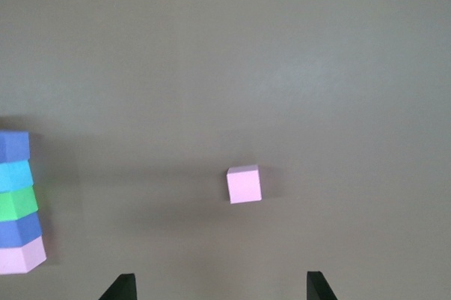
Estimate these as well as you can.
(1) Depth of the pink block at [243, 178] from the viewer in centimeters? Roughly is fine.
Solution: 56cm
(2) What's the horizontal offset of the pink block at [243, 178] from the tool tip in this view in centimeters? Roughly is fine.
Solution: Right by 2cm
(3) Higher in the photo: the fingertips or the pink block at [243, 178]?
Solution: The pink block at [243, 178]
